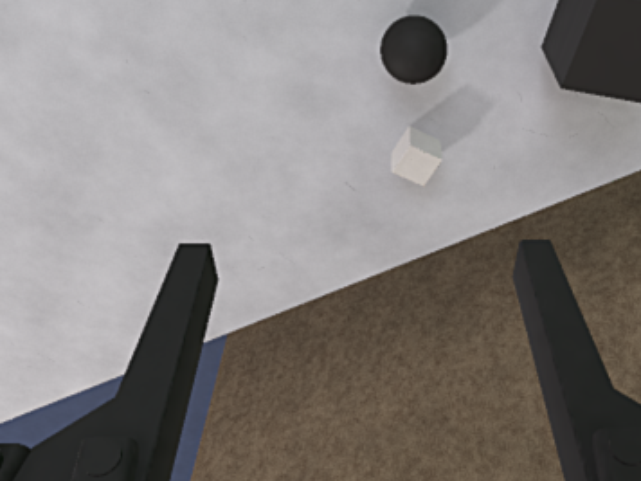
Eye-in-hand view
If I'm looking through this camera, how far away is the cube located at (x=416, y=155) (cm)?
40.3 centimeters
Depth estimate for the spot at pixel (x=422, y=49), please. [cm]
34.0 centimeters
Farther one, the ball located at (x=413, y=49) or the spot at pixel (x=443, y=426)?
the spot at pixel (x=443, y=426)
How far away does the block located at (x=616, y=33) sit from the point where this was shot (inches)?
12.0 inches
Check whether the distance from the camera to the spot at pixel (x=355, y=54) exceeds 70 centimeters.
no
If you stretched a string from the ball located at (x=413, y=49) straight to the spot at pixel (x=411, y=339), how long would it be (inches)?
25.2 inches
